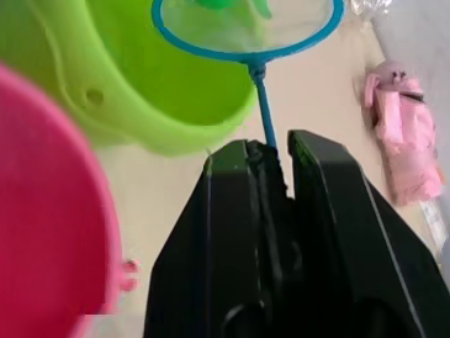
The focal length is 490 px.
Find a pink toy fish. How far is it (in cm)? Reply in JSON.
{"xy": [403, 119], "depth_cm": 54.7}
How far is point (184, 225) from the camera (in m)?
0.068
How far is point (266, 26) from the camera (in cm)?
17.9
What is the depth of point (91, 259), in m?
0.161
